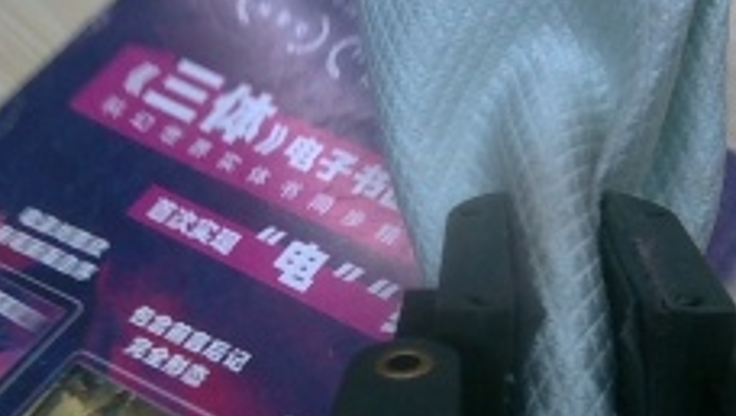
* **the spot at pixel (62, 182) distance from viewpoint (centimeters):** 20
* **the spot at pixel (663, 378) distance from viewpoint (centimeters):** 7
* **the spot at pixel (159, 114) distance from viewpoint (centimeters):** 20
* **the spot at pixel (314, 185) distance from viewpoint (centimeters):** 18
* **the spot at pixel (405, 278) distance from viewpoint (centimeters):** 16
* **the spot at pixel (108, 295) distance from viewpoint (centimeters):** 18
